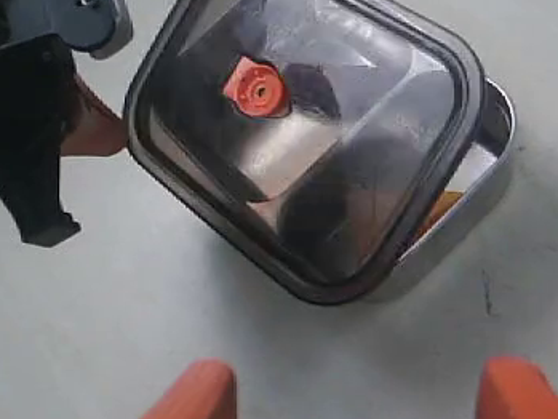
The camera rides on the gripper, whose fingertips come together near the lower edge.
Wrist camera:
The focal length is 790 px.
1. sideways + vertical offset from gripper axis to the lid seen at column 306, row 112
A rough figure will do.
3cm to the left and 4cm down.
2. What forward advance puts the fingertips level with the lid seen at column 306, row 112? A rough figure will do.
35cm.
